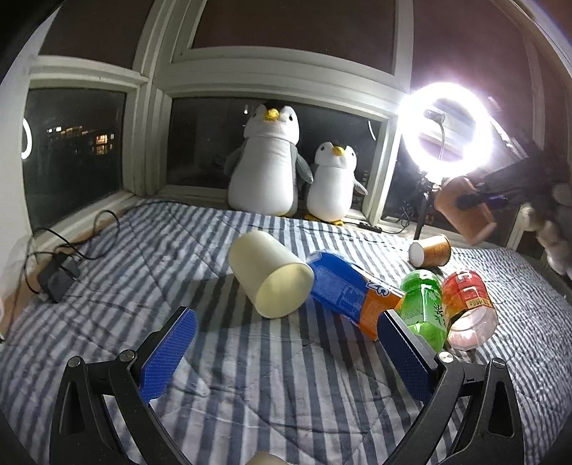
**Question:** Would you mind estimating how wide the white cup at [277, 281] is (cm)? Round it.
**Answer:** Around 6 cm across.

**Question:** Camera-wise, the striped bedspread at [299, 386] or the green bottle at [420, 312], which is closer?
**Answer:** The nearer one is the striped bedspread.

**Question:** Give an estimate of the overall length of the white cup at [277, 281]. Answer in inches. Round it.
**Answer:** Probably 4 in.

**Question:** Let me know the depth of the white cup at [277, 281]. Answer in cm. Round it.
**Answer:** Depth: 21 cm.

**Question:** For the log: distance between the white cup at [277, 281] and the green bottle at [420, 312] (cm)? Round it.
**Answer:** My estimate is 16 cm.

